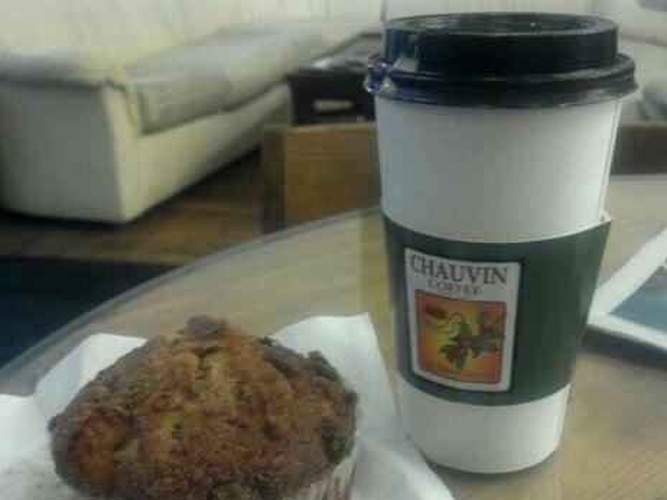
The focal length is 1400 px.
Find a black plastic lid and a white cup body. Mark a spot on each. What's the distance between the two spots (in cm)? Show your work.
Black plastic lid: at (501, 59), depth ≈ 47.1 cm
White cup body: at (491, 207), depth ≈ 50.1 cm
Offset across the image ≈ 4.8 cm
Depth offset = 50.1 - 47.1 = 3.0 cm
Distance = sqrt(offset across the image^2 + depth offset^2) = sqrt(4.8^2 + 3.0^2) = 5.7 cm
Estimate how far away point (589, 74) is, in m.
0.477
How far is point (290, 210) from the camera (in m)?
0.938
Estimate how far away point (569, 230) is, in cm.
51.1
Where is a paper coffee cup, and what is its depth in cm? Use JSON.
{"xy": [493, 221], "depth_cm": 50.3}
